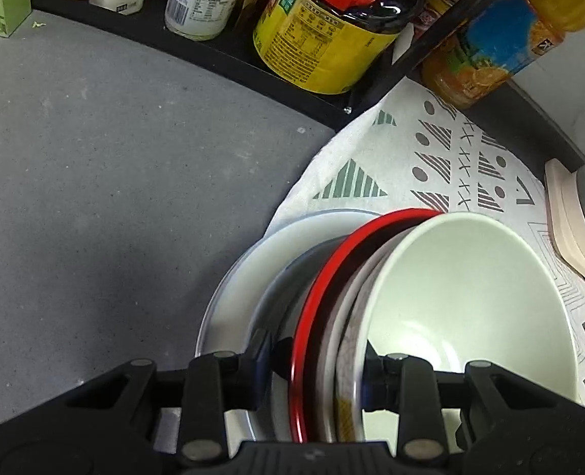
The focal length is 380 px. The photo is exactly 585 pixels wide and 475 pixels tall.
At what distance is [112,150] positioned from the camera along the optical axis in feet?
0.729

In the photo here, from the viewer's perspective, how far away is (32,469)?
45mm

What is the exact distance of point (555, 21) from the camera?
241 millimetres

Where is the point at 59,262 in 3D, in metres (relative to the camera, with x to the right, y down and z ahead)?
(-0.136, 0.014, 0.190)

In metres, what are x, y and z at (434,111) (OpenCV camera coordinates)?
(0.147, -0.132, 0.360)

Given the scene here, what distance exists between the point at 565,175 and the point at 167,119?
1.650ft

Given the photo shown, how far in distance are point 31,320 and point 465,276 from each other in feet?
0.792

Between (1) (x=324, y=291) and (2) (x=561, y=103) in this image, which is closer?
(1) (x=324, y=291)

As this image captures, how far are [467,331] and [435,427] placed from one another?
5.94 inches

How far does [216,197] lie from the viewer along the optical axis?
0.243 m

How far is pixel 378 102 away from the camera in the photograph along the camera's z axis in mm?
263

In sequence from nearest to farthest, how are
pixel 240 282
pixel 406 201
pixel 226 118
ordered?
1. pixel 240 282
2. pixel 226 118
3. pixel 406 201

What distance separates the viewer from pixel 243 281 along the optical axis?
7.43 inches

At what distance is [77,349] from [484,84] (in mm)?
422

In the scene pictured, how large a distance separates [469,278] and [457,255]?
0.73 inches

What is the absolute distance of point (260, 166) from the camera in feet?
0.863

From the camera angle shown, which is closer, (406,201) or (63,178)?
(63,178)

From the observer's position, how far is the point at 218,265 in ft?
0.754

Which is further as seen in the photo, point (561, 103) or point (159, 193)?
point (561, 103)

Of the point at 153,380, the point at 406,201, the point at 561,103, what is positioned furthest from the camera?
the point at 561,103

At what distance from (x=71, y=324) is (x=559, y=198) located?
53.3cm

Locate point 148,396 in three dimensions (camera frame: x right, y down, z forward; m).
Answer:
(-0.035, 0.038, 0.082)

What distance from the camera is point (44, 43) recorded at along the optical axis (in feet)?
0.716
